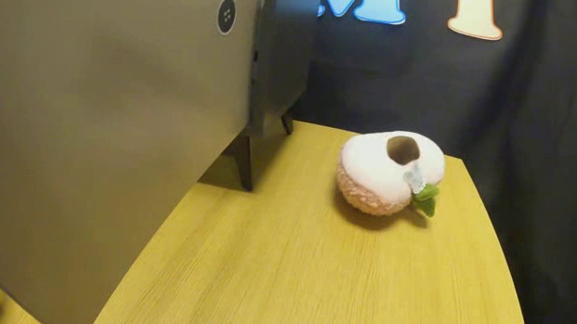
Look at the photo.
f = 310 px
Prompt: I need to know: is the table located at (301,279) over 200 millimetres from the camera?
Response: Yes

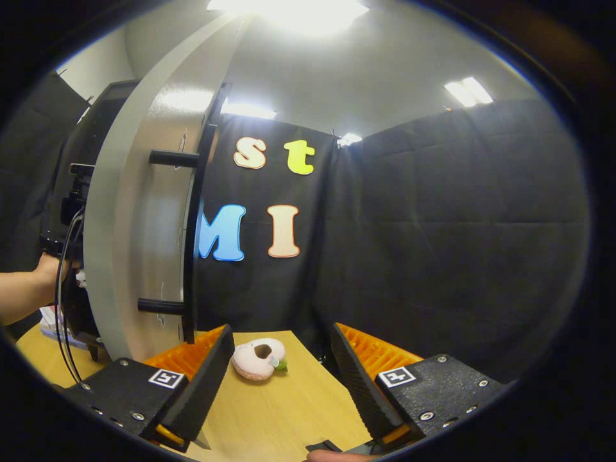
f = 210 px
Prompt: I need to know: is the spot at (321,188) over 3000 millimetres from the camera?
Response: No

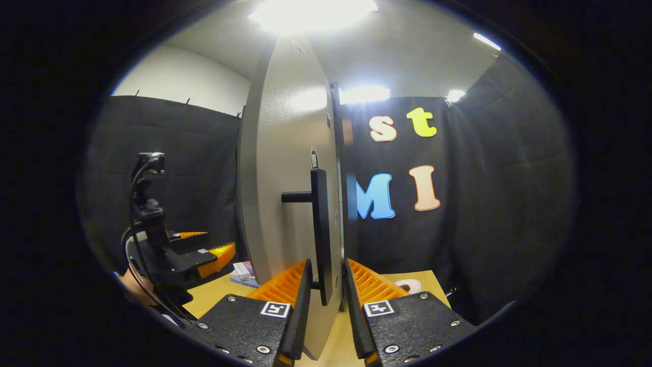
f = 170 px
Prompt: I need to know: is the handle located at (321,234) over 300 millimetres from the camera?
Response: No

